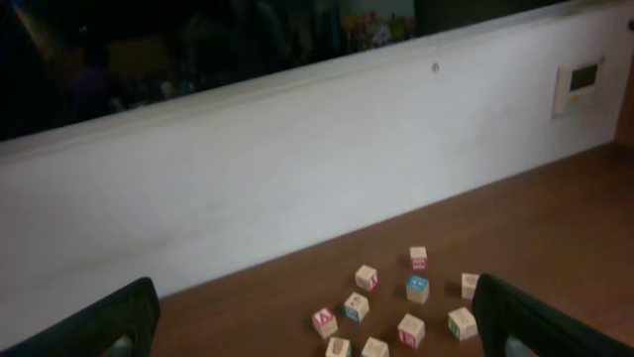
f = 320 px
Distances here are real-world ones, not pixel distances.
Q: How far is pixel (505, 331) from pixel (606, 176)?
A: About 98.0 cm
Q: Estimate how far from the lens pixel (606, 176) is.
A: About 79.2 cm
Q: dist pixel (605, 138) to pixel (392, 140)?
A: About 70.5 cm
Q: Estimate the camera's range to pixel (505, 331).
A: About 8.1 cm
